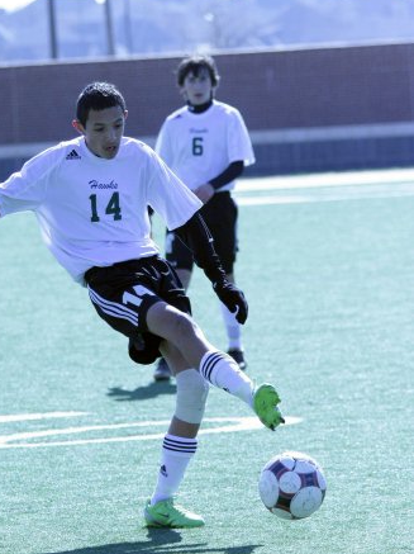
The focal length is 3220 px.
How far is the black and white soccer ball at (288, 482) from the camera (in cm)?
1196.1
